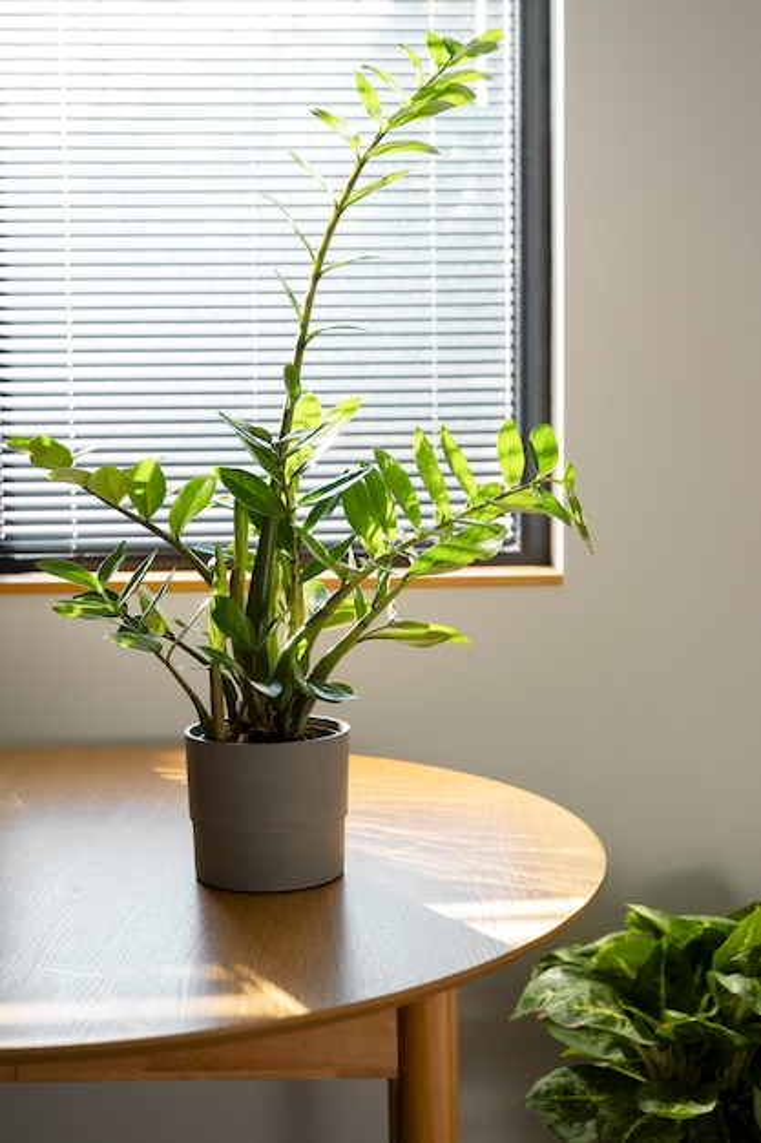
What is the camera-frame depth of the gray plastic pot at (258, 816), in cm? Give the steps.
Opposite edges: (311, 719), (310, 889)
Real size across the line of sight ≈ 16.2 cm
Apparent size = √((311 - 310)² + (889 - 719)²) = 170 px
Focal length ≈ 1380 px
Distance = focal length × real size / apparent size = 1380 × 16.2 / 170 = 131.5 cm
